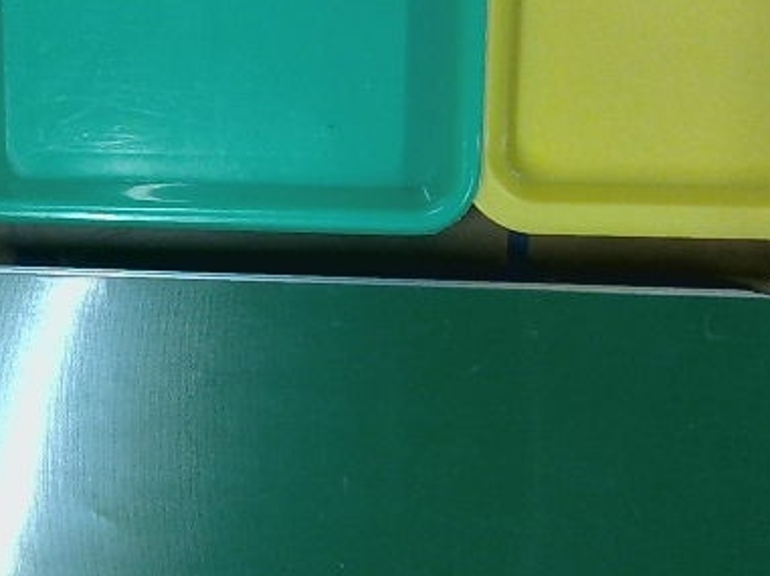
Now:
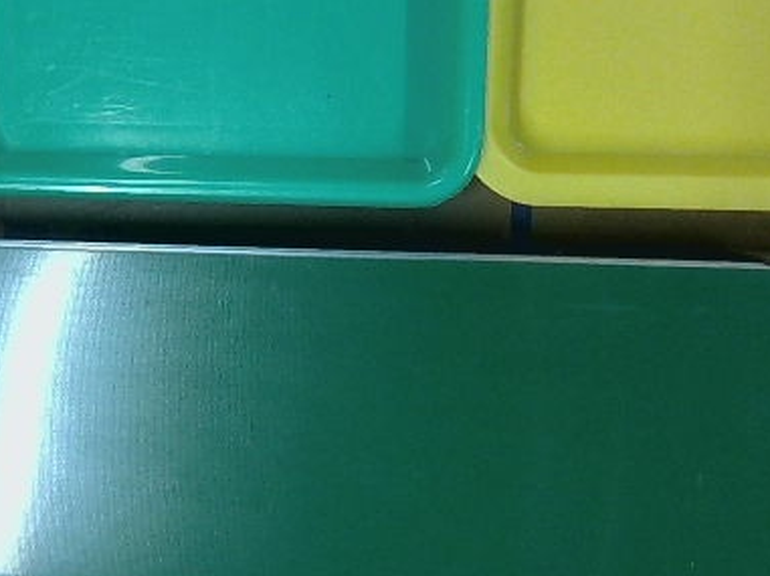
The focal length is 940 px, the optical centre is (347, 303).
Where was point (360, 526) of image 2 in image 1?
[361, 546]
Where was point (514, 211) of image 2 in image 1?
[511, 239]
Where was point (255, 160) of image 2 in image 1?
[259, 188]
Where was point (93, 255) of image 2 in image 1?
[101, 281]
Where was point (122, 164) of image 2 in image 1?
[129, 192]
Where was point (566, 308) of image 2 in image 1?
[561, 334]
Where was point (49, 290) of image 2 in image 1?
[57, 315]
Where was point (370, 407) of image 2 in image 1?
[371, 429]
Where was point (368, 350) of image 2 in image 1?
[369, 374]
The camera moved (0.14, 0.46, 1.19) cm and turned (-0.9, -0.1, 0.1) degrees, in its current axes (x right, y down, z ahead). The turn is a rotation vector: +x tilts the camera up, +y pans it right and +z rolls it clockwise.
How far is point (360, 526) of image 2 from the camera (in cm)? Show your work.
In image 1: (361, 546)
Lens distortion: small
With the camera's turn undone = (361, 546) rotated by (0.9, 0.1, -0.1) degrees = (363, 530)
Parallax in y = 530 - 526 = 4 px, too small to triangulate
Estimated depth ≈ 39.6 cm
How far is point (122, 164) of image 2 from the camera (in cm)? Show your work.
In image 1: (129, 192)
Lens distortion: small
With the camera's turn undone = (129, 192) rotated by (0.9, 0.1, -0.1) degrees = (130, 177)
Parallax in y = 177 - 164 = 13 px
Pixels from centre = 177 - 303 = -126 px
Depth = (focal length * move down - pixels from centre * move ahead) / parallax = (940 * 0.46 - (-126) * 1.19) / 13 = (432.4 - (-149.94)) / 13 = 582.34 / 13 = 44.8 cm
